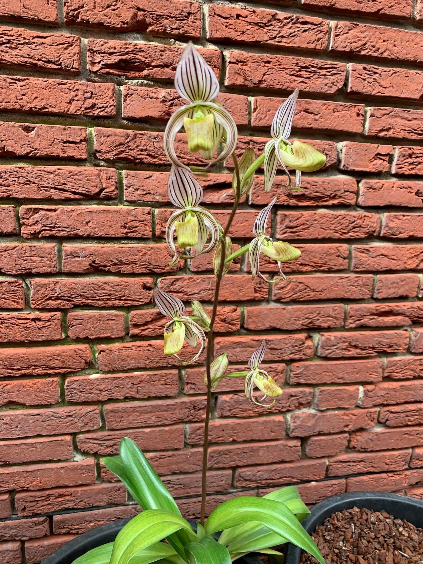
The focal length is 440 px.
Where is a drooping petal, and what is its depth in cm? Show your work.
Pixel: (172, 134)
Edge pixels: (171, 163), (179, 108)
Size in the image = √((179 − 171)² + (163 − 108)²) = 56 px
Real size ≈ 6.0 cm
Distance from the camera = focal length × real size / size in the image = 440 × 6.0 / 56 = 47.1 cm
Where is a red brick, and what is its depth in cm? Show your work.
Pixel: (141, 59)
Edge pixels: (88, 57), (220, 62)
Size in the image = √((220 − 88)² + (62 − 57)²) = 132 px
Real size ≈ 20.9 cm
Distance from the camera = focal length × real size / size in the image = 440 × 20.9 / 132 = 69.7 cm
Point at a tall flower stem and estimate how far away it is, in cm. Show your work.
Pixel: (211, 336)
Edge pixels: (200, 519), (234, 153)
Size in the image = √((234 − 200)² + (519 − 153)²) = 368 px
Real size ≈ 50.8 cm
Distance from the camera = focal length × real size / size in the image = 440 × 50.8 / 368 = 60.7 cm
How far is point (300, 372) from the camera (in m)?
0.844
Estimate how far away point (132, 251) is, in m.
0.743
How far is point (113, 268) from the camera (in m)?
0.742
